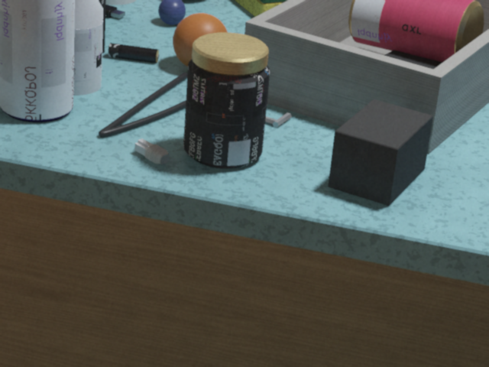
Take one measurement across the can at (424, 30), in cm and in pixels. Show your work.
True span ≈ 13.2 cm
Edge pixels: (349, 30), (482, 30)
Span in pixels = 482 - 349 = 133 px
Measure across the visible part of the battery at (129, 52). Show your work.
True span ≈ 5.2 cm
Edge pixels: (108, 49), (158, 56)
Span in pixels = sqrt((158 - 108)^2 + (56 - 49)^2) = 50 px
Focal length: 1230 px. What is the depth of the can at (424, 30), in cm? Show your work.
Distance = focal length * true span / span in pixels = 1230 * 13.2 / 133 = 122.1 cm
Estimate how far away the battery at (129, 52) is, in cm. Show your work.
Distance = focal length * true span / span in pixels = 1230 * 5.2 / 50 = 127.9 cm
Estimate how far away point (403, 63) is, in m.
1.095
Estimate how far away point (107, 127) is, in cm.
109.1
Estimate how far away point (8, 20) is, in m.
1.061
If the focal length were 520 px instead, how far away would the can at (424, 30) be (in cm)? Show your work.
Distance = focal length * true span / span in pixels = 520 * 13.2 / 133 = 51.6 cm
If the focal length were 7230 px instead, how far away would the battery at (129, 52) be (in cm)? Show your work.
Distance = focal length * true span / span in pixels = 7230 * 5.2 / 50 = 751.9 cm
